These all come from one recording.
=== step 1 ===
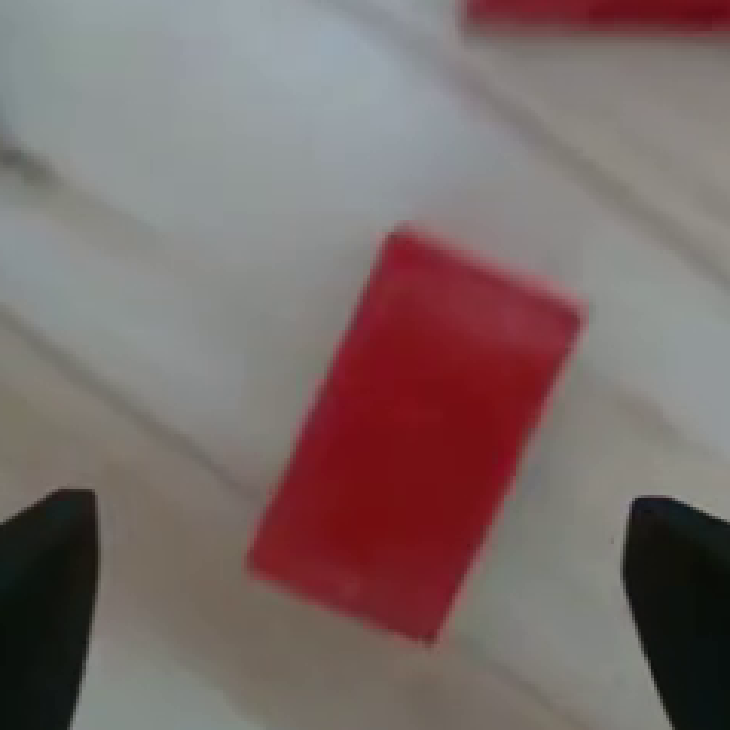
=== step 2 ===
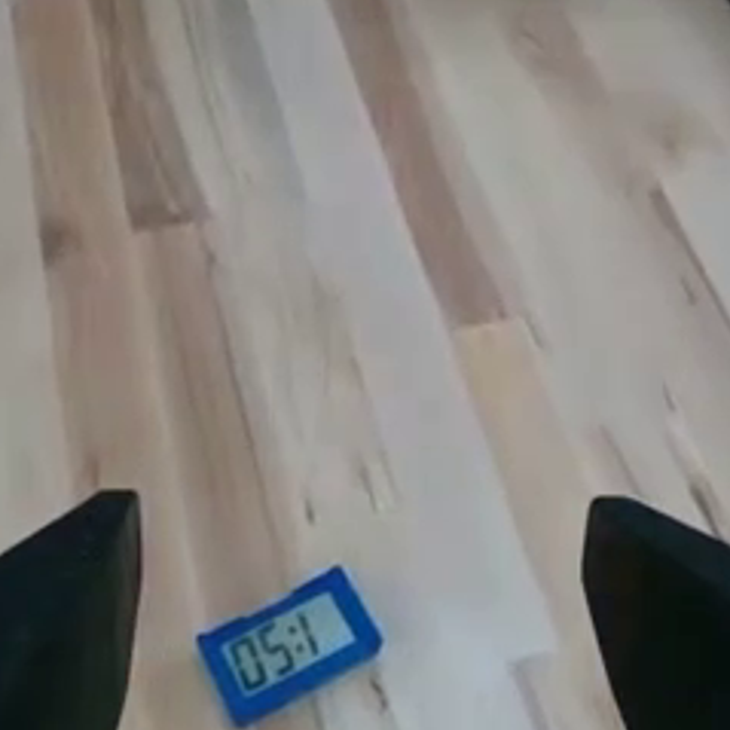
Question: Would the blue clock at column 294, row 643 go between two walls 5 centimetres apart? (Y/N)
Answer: Y

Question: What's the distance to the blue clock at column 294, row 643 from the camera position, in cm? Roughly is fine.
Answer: 37 centimetres

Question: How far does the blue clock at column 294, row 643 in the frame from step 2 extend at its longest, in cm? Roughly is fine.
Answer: 6 centimetres

